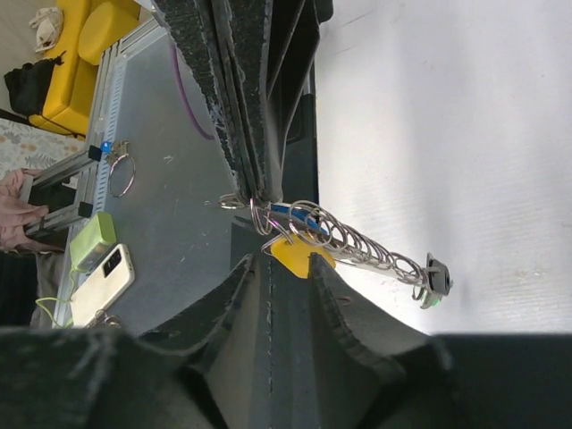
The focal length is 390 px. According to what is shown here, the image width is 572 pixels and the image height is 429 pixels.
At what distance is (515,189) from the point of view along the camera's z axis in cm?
33.8

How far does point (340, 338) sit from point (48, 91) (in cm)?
270.5

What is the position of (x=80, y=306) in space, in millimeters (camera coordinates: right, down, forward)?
(-363, 162, 677)

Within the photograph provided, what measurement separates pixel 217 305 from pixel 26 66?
2.84 m

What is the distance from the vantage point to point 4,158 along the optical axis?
214.5 centimetres

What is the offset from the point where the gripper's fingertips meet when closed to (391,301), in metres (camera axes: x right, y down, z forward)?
(0.103, 0.066, 0.225)

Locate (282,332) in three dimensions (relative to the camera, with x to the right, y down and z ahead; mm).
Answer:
(-4, 134, 434)

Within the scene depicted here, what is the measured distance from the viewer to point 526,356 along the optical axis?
3.1cm

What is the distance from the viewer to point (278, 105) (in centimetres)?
15.1

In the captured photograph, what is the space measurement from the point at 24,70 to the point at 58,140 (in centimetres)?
44.0

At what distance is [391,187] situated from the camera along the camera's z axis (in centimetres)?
40.6

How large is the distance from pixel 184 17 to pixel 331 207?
341 mm

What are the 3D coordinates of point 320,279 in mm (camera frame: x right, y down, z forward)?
(10, 19, 114)

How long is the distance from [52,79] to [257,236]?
2.39 metres

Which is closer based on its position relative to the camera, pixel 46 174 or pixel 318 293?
pixel 318 293

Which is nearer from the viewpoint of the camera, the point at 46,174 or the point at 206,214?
the point at 206,214

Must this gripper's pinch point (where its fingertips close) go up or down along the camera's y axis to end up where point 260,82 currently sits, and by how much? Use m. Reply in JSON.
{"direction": "up", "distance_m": 0.061}

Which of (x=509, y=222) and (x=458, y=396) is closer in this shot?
(x=458, y=396)

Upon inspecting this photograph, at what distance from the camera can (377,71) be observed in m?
0.46

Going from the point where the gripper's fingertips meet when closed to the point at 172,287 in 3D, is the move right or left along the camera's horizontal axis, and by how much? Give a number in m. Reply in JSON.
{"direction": "left", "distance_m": 0.166}

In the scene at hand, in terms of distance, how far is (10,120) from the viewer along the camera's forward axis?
2242 millimetres

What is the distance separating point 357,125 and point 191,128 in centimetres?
31.1

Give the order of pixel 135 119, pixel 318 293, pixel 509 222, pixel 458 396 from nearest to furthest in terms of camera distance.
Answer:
pixel 458 396 < pixel 318 293 < pixel 509 222 < pixel 135 119

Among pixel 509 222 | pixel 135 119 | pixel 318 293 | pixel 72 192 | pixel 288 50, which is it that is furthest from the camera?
pixel 72 192

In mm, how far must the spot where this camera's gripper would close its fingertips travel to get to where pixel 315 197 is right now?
314

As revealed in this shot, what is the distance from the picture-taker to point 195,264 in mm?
550

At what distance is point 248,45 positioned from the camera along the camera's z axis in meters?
0.12
